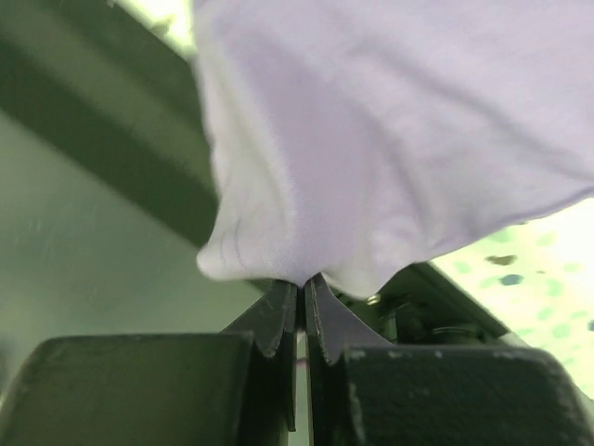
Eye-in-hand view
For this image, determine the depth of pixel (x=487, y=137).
210 mm
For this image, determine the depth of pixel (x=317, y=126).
193 mm
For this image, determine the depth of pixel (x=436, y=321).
288 mm
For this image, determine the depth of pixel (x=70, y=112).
225 mm
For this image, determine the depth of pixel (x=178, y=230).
269 mm
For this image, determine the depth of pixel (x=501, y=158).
214 mm
